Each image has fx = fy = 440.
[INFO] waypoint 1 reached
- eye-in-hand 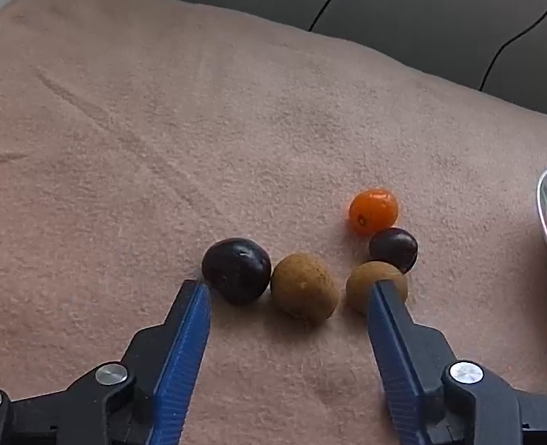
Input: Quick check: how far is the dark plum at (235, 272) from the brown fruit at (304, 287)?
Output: about 0.028m
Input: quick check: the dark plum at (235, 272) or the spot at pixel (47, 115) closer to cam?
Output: the dark plum at (235, 272)
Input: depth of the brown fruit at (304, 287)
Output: about 0.170m
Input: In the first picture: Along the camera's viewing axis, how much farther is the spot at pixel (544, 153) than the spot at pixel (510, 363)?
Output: about 0.145m
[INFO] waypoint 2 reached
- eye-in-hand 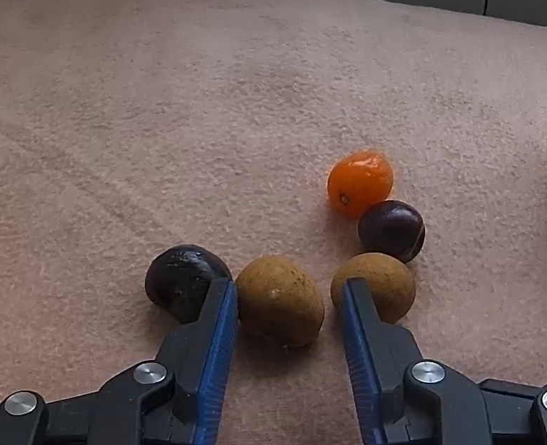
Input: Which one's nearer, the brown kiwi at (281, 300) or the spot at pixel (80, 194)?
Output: the brown kiwi at (281, 300)
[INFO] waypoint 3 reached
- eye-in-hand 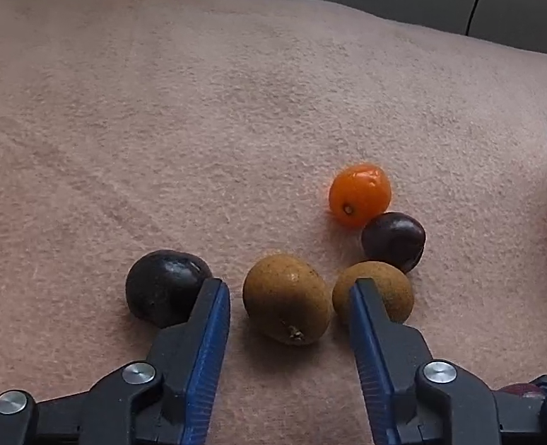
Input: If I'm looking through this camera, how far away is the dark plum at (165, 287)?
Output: about 0.124m
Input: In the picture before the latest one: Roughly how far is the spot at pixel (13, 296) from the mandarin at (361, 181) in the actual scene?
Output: about 0.135m
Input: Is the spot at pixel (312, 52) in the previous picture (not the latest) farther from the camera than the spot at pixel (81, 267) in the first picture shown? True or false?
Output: true
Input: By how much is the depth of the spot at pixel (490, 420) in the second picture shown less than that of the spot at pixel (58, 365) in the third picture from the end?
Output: 0.067m
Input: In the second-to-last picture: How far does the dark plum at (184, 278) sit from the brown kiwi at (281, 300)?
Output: about 0.030m
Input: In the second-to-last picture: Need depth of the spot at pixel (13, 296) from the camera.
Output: about 0.134m
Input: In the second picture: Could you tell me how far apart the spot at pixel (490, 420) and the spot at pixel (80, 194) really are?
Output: about 0.158m
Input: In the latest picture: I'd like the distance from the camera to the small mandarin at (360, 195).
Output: about 0.162m
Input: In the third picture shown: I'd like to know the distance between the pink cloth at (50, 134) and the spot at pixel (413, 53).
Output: about 0.231m
